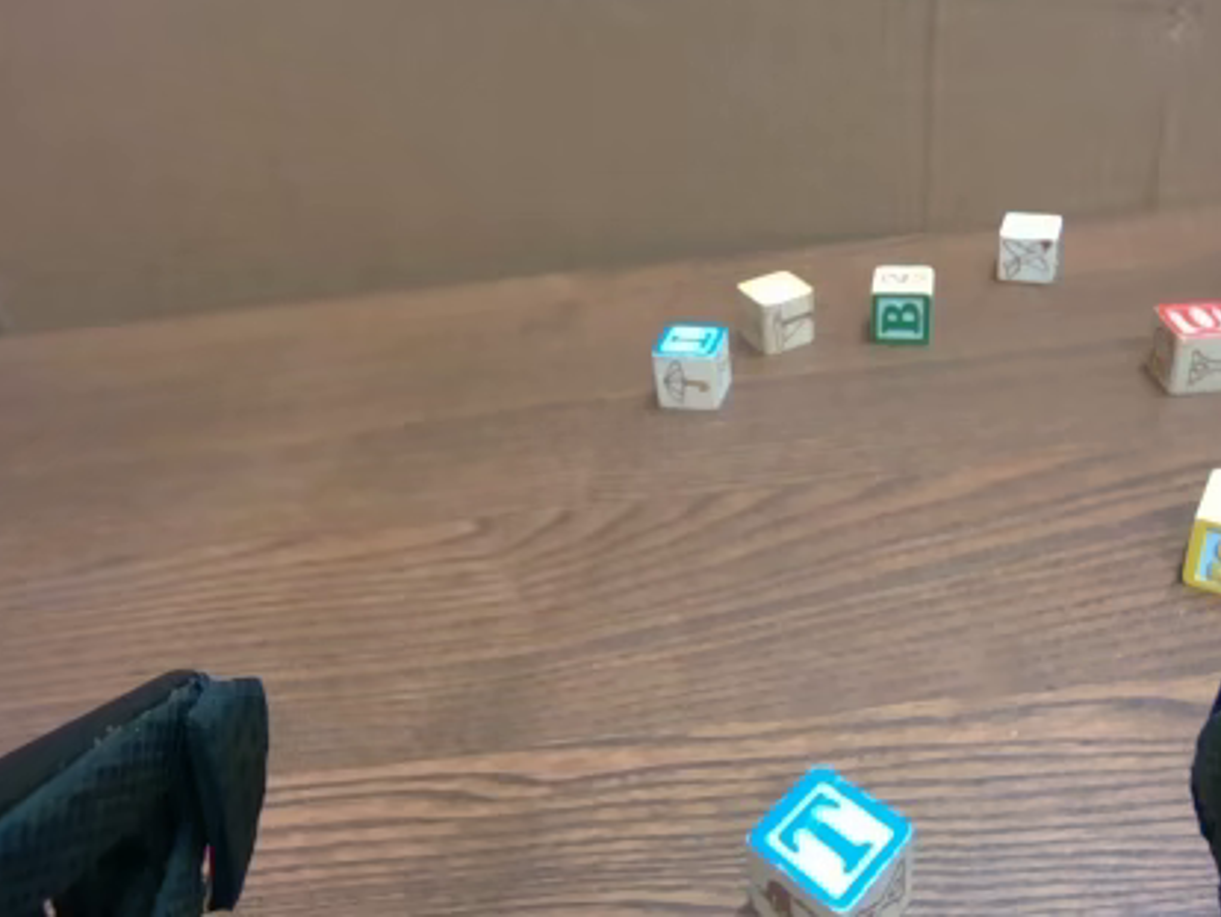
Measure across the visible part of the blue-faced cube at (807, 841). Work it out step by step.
True size ≈ 3.8 cm
Endpoints: (750, 841), (909, 841)
Apparent size = 909 - 750 = 159 px
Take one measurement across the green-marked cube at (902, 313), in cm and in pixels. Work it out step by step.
True size ≈ 4.0 cm
Endpoints: (902, 266), (902, 343)
Apparent size = 343 - 266 = 77 px
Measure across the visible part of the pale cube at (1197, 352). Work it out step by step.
True size ≈ 4.1 cm
Endpoints: (1197, 302), (1197, 393)
Apparent size = 393 - 302 = 91 px
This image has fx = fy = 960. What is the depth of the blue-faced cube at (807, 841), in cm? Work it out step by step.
Depth = focal length × true size / apparent size = 960 × 3.8 / 159 = 22.9 cm
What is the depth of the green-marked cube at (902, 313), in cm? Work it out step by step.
Depth = focal length × true size / apparent size = 960 × 4.0 / 77 = 49.9 cm
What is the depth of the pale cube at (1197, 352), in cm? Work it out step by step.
Depth = focal length × true size / apparent size = 960 × 4.1 / 91 = 43.3 cm
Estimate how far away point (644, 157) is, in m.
0.611
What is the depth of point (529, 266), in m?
0.653
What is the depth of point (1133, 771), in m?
0.272
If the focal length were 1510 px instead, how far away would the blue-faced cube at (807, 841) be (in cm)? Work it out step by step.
Depth = focal length × true size / apparent size = 1510 × 3.8 / 159 = 36.1 cm
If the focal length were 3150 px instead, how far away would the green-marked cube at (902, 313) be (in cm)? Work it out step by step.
Depth = focal length × true size / apparent size = 3150 × 4.0 / 77 = 163.6 cm
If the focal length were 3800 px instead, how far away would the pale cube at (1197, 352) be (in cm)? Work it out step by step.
Depth = focal length × true size / apparent size = 3800 × 4.1 / 91 = 171.2 cm
